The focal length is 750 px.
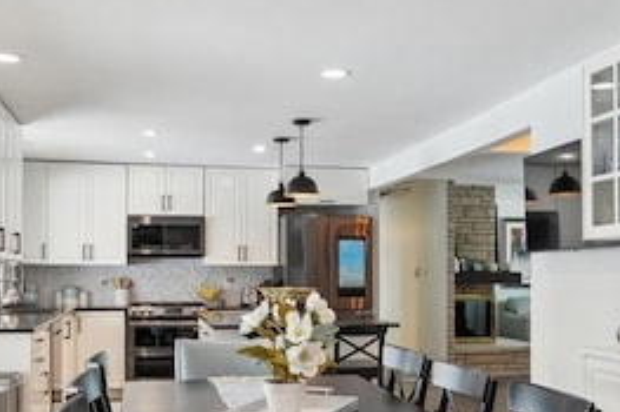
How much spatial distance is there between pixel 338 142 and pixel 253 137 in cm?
74

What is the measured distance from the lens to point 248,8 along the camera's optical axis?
322 cm

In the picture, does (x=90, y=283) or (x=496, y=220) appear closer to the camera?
(x=90, y=283)

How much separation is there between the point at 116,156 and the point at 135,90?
276 centimetres

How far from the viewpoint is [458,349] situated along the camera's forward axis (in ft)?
27.6

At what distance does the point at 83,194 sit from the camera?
24.5 ft

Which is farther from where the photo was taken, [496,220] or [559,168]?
[496,220]

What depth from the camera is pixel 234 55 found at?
3917mm

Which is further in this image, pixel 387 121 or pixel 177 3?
pixel 387 121

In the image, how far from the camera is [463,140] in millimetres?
5639

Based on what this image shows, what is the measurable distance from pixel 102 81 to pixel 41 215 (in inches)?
132

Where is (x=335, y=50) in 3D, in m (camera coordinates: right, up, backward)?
(0.13, 0.77, -3.82)

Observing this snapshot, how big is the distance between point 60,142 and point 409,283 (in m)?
4.13

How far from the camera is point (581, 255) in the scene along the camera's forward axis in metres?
4.15

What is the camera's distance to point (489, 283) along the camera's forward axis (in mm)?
9102

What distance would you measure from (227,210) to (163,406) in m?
5.19

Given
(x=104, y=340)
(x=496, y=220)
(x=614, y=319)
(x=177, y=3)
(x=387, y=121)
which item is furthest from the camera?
(x=496, y=220)

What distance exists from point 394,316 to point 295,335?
6.53 m

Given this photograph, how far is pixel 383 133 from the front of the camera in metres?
6.07

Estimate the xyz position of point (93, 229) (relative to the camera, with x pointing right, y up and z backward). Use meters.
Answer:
(-2.17, -0.25, -7.46)

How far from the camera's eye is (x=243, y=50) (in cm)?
383

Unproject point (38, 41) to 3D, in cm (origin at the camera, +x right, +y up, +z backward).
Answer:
(-131, 79, -368)

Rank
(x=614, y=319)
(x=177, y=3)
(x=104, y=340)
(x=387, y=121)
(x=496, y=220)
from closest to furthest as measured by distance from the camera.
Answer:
(x=177, y=3) → (x=614, y=319) → (x=387, y=121) → (x=104, y=340) → (x=496, y=220)
